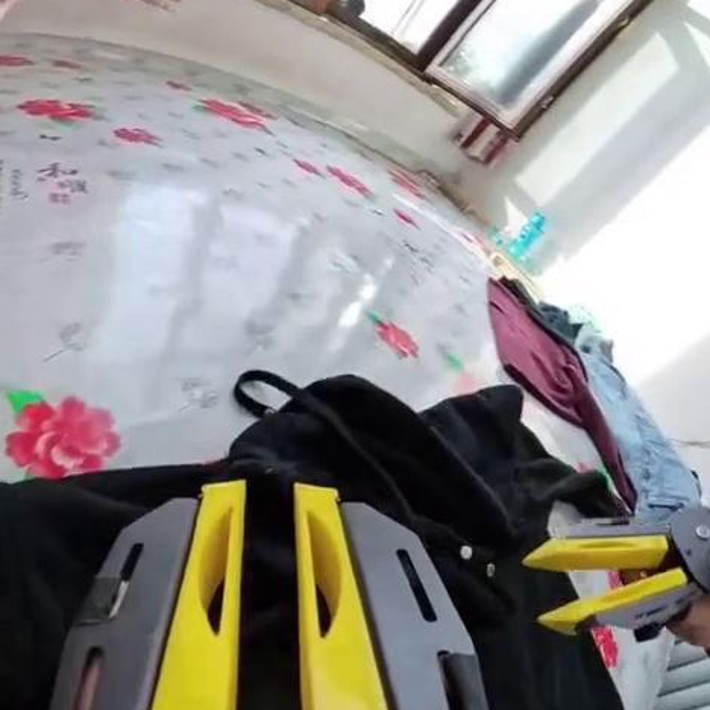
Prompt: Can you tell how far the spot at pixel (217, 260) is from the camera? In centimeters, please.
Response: 49

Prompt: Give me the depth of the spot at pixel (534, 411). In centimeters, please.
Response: 77

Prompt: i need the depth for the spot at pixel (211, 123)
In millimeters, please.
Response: 921

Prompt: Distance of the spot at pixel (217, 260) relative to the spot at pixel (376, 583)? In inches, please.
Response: 19

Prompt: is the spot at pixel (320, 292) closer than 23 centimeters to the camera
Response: no

